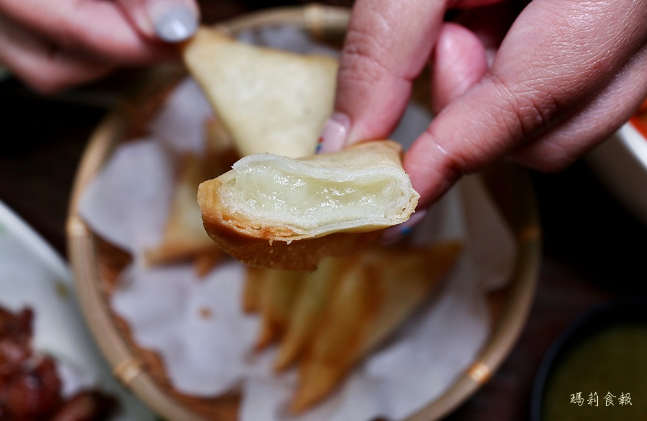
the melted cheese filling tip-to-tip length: 4.2 cm.
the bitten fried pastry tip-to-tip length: 5.0 cm.
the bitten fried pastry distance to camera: 18.3 cm.
